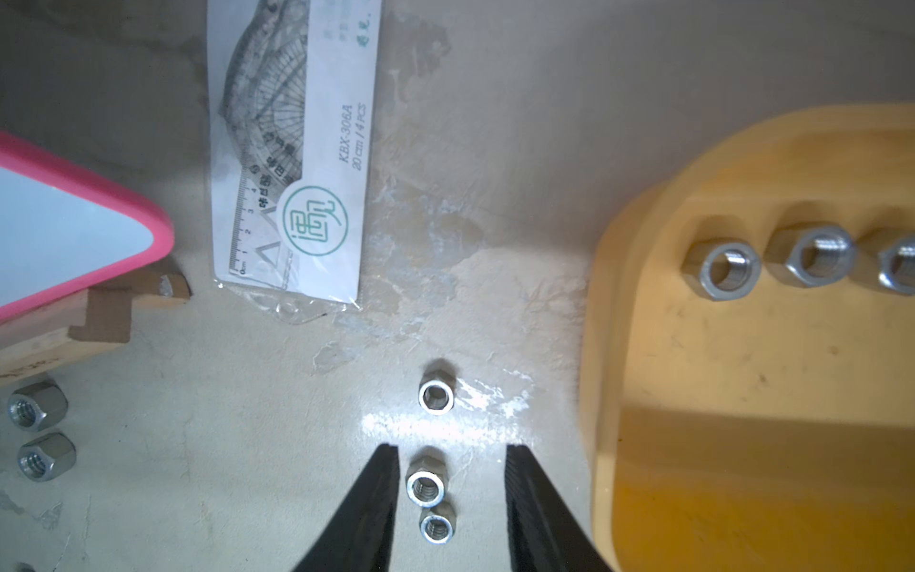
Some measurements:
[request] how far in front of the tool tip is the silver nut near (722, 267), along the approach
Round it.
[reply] Something like 7 centimetres.
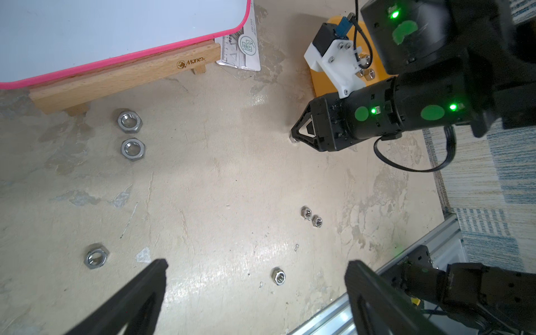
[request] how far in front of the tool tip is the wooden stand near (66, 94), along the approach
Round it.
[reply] Something like 11 centimetres.
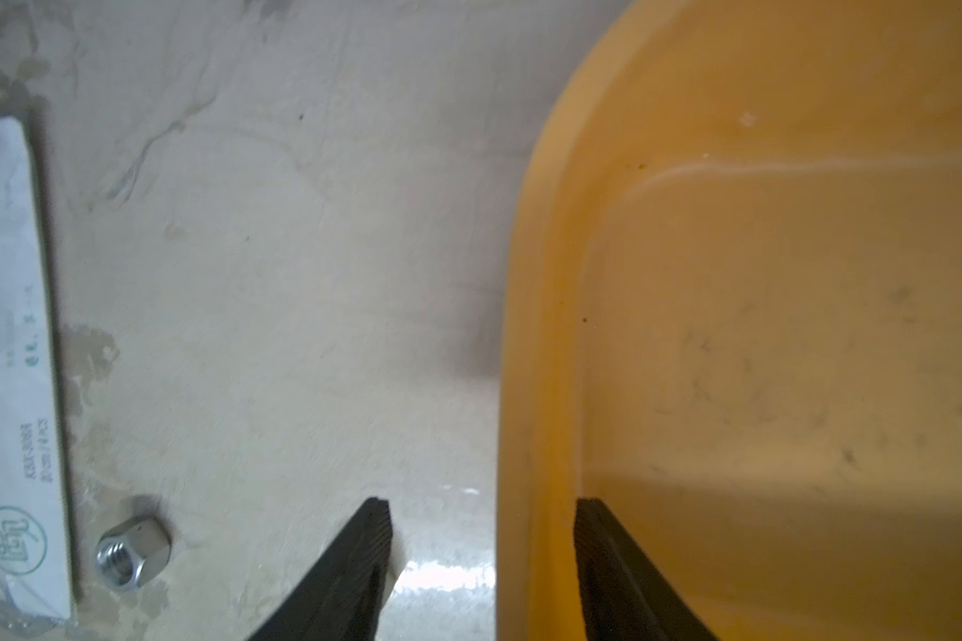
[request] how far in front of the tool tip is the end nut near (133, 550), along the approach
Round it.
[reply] Something like 3 centimetres.
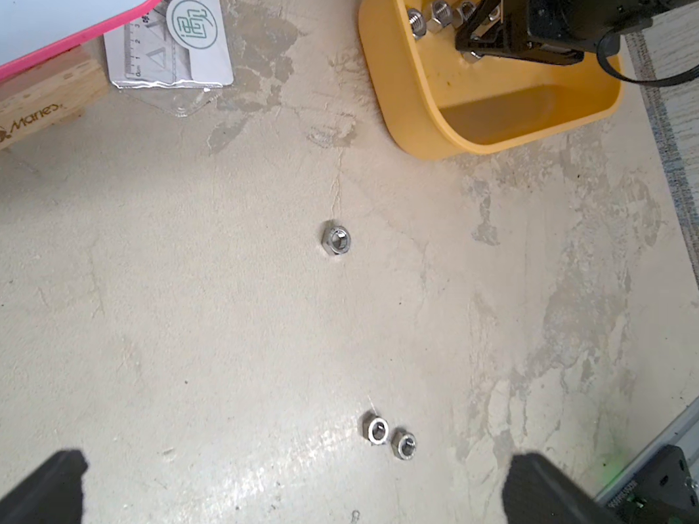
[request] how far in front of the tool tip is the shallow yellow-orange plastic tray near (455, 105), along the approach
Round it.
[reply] Something like 32 centimetres.
